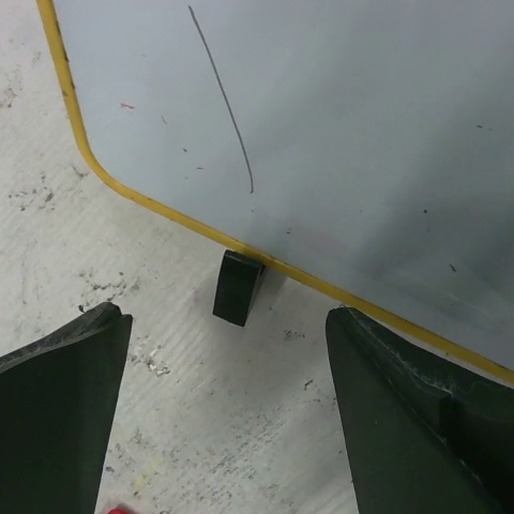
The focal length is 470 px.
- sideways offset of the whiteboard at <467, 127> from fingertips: 2.2 inches right
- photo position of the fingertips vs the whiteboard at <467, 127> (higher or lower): lower
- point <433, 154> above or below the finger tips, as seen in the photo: above
